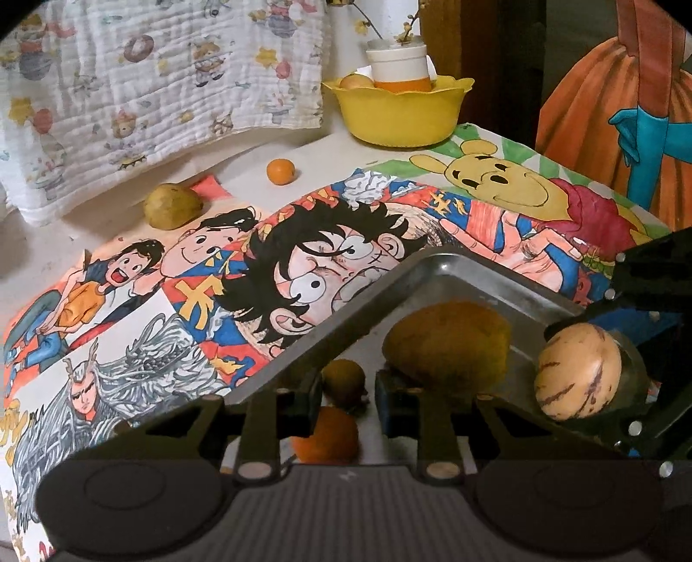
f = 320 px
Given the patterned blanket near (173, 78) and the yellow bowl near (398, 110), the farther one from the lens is the yellow bowl.
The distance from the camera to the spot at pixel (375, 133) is 39.8 cm.
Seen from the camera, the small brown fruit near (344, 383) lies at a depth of 16.1 cm.
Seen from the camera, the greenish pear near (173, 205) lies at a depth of 31.0 cm.
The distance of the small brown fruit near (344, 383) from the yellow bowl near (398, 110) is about 34.5 cm.
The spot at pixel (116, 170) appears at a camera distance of 25.5 cm.
